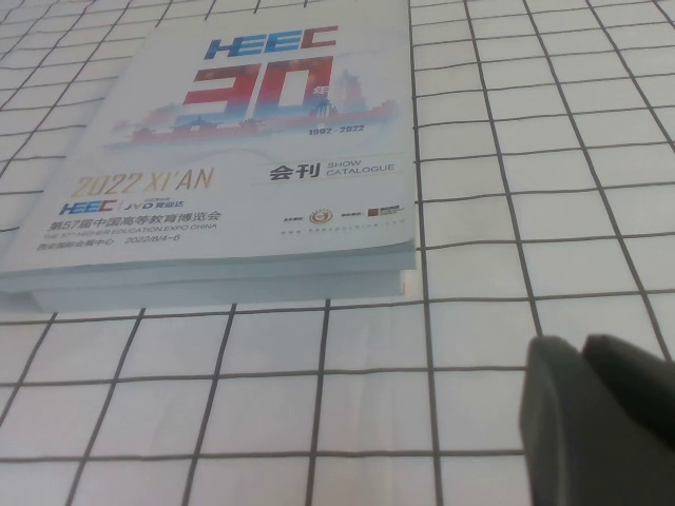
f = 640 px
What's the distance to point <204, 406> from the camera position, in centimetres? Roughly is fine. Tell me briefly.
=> Point <204, 406> lies at roughly 31 cm from the camera.
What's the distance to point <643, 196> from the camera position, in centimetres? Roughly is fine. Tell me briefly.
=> Point <643, 196> lies at roughly 33 cm from the camera.
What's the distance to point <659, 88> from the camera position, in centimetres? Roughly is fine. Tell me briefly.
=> Point <659, 88> lies at roughly 41 cm from the camera.
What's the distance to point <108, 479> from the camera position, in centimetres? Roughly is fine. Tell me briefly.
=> Point <108, 479> lies at roughly 29 cm from the camera.
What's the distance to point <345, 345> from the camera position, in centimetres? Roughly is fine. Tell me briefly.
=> Point <345, 345> lies at roughly 31 cm from the camera.
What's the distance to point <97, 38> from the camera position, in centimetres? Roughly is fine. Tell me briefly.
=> Point <97, 38> lies at roughly 69 cm from the camera.
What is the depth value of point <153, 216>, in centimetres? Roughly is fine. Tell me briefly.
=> The z-distance from the camera to point <153, 216> is 38 cm.
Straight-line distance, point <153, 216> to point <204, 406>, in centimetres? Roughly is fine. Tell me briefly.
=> Point <153, 216> and point <204, 406> sit about 13 cm from each other.
